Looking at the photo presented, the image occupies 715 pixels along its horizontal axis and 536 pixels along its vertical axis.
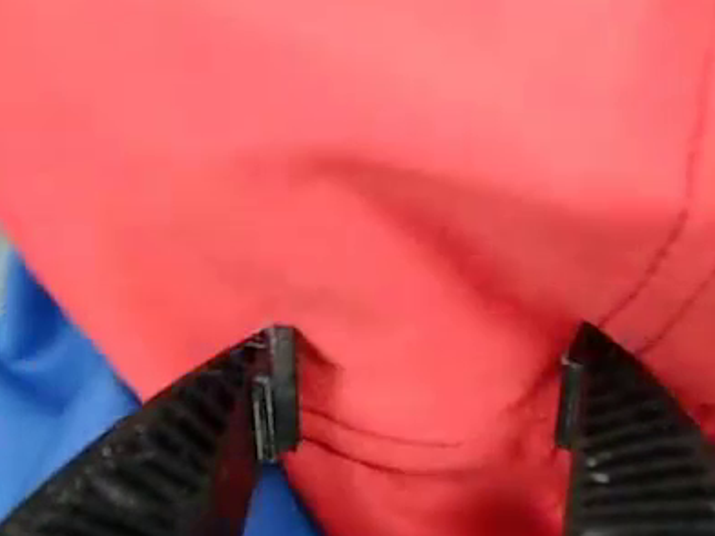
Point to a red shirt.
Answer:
(456, 117)

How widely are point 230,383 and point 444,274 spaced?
0.038 meters

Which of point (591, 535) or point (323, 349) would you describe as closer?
point (591, 535)

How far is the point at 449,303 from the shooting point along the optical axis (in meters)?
0.131

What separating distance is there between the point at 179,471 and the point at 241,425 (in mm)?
17

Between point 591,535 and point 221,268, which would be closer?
point 591,535

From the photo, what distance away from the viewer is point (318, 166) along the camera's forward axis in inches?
4.99

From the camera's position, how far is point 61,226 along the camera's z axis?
15.1cm

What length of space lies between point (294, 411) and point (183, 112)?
2.04 inches

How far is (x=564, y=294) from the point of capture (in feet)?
0.418

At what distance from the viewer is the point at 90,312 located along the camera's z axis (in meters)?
0.154

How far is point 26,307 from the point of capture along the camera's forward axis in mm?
169

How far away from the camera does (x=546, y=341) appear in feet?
0.431

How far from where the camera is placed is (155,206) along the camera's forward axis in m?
0.141

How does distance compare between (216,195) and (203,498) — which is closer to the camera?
(203,498)

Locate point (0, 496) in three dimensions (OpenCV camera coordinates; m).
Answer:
(-0.070, 0.045, 0.163)

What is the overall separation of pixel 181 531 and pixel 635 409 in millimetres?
56

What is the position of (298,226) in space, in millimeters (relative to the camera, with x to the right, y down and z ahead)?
(-10, -7, 132)
